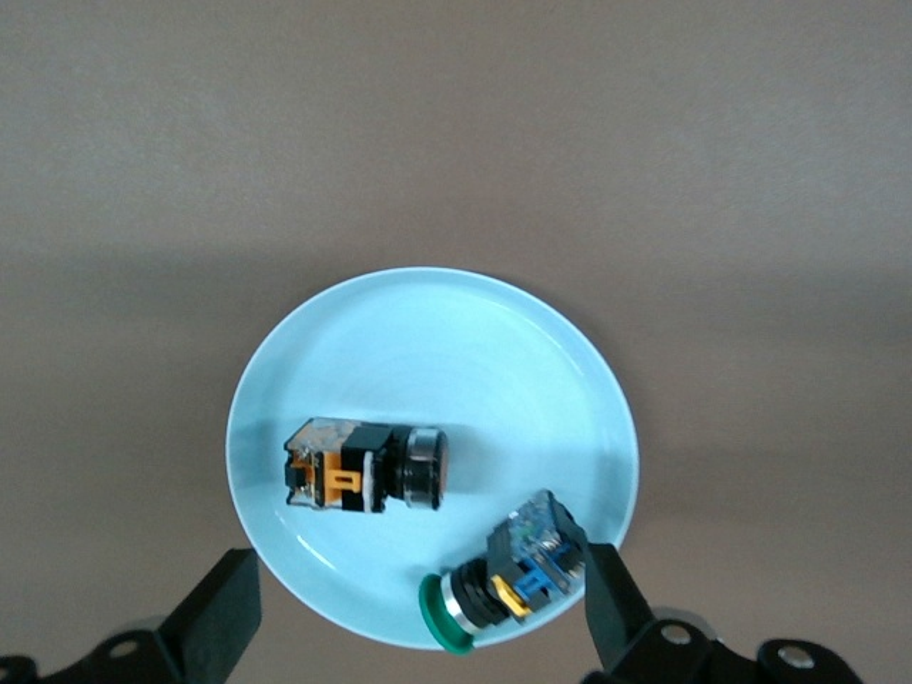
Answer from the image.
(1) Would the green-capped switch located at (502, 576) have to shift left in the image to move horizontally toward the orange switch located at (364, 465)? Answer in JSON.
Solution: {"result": "yes"}
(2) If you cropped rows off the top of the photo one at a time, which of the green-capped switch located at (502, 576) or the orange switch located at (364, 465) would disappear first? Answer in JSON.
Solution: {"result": "the orange switch"}
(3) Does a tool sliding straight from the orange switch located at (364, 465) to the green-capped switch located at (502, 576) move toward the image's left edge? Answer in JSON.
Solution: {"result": "no"}
